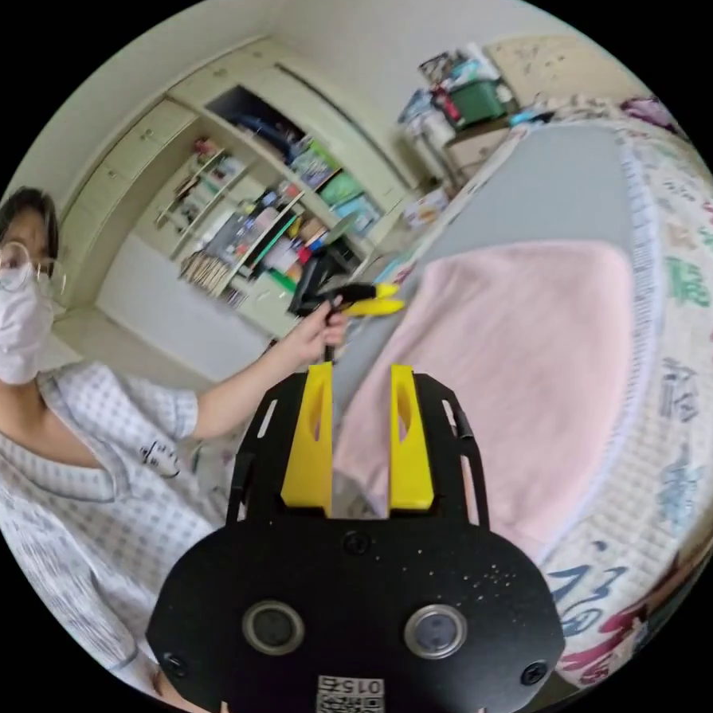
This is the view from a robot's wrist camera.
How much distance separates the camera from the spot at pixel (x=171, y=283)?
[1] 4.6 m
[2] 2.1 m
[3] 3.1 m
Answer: 2
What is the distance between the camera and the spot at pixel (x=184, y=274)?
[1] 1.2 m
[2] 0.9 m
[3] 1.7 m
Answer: 3
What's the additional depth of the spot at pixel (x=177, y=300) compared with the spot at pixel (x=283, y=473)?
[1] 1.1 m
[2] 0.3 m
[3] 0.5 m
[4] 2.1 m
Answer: 4
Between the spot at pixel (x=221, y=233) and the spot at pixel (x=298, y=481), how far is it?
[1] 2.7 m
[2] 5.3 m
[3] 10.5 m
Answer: 1
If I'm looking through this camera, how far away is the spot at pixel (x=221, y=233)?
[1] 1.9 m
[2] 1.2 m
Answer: 1
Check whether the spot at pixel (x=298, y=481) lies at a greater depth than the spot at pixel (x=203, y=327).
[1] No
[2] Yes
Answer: 1
